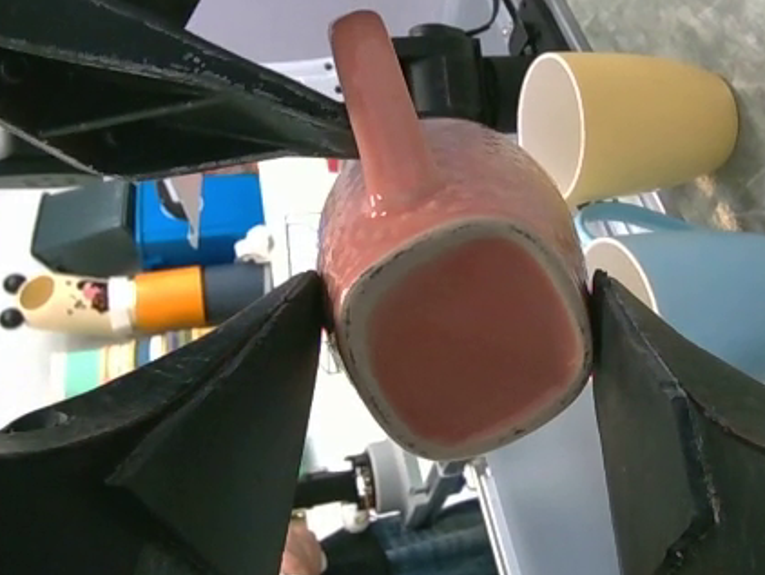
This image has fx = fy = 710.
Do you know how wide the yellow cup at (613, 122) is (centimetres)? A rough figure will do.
7 centimetres

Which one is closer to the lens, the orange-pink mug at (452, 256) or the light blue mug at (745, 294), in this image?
the orange-pink mug

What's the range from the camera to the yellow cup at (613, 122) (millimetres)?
351 millimetres

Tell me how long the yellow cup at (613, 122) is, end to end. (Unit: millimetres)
120 millimetres

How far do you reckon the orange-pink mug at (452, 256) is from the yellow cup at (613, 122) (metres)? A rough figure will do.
0.24 metres

